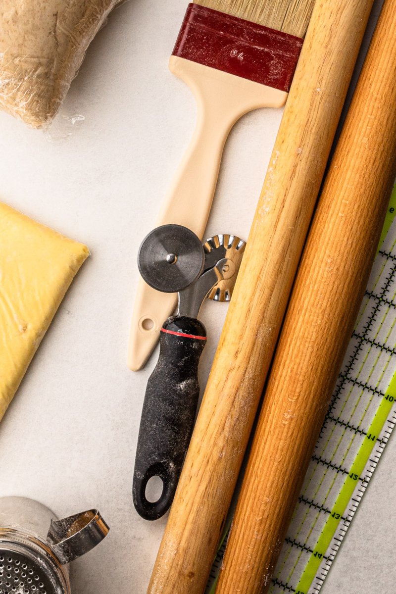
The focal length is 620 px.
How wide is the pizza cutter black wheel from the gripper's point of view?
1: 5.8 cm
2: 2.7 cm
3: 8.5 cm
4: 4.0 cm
4: 4.0 cm
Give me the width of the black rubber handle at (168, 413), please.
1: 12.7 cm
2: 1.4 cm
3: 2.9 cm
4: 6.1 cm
3: 2.9 cm
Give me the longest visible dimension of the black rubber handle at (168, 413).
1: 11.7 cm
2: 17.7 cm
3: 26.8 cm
1: 11.7 cm
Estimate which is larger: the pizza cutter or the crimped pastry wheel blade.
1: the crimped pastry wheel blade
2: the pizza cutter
2: the pizza cutter
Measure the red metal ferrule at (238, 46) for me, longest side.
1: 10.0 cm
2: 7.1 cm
2: 7.1 cm
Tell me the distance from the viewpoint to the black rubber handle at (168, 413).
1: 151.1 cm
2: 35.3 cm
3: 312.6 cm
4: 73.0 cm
2: 35.3 cm
